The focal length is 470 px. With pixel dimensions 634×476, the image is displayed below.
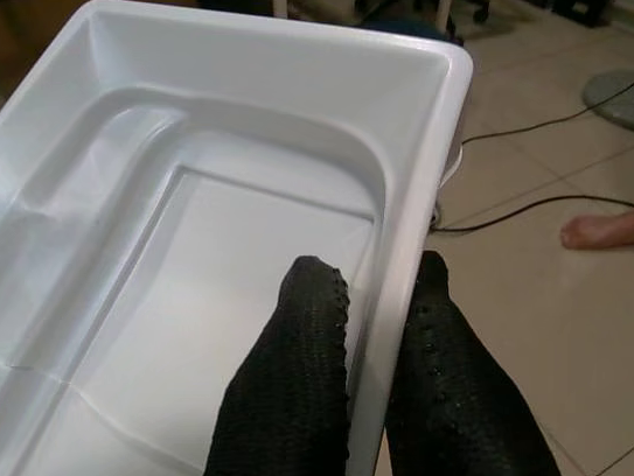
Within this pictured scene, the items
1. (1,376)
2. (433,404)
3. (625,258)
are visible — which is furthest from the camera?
(625,258)

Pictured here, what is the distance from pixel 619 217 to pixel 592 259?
11.6cm

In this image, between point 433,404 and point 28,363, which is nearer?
point 433,404

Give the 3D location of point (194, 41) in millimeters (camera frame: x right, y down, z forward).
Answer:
(-33, -54, 129)

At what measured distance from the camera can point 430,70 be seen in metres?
0.107

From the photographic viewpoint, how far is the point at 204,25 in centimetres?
12.5

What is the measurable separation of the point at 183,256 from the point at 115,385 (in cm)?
3.9

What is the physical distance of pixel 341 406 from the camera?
0.061m

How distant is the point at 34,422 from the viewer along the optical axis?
12.5 centimetres

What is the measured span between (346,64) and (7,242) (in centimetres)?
10.1

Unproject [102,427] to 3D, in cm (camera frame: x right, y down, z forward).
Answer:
(-5.6, 5.0, 12.4)

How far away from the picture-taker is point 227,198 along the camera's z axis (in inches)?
5.58

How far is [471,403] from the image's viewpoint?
0.060 metres

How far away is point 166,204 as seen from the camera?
0.472ft

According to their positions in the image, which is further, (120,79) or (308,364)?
(120,79)

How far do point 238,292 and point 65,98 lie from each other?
74 mm

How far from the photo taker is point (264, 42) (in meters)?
0.120

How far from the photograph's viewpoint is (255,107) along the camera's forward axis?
13.3 centimetres

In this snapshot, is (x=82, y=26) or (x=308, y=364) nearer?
(x=308, y=364)

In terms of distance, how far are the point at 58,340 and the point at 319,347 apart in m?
0.098

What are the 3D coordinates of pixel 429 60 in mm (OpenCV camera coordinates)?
(25, -40, 106)

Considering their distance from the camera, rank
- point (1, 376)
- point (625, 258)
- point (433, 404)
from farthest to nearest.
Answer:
point (625, 258) → point (1, 376) → point (433, 404)
